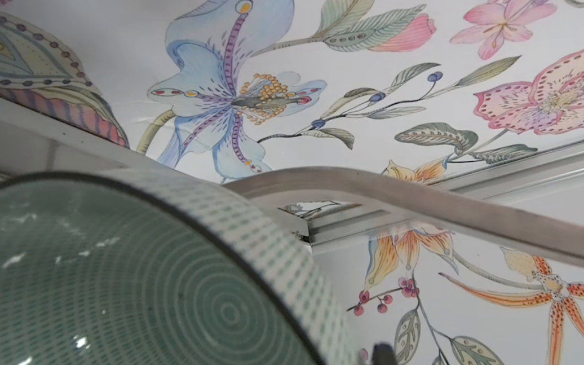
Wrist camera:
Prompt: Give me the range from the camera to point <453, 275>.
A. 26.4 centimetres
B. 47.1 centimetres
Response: B. 47.1 centimetres

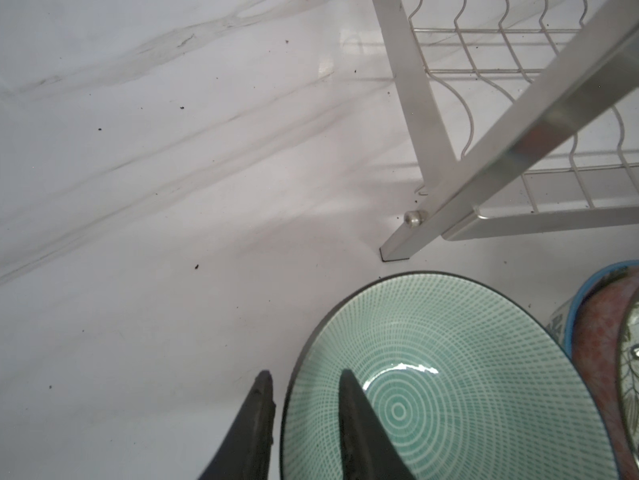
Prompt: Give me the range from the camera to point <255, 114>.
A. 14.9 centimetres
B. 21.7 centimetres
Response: B. 21.7 centimetres

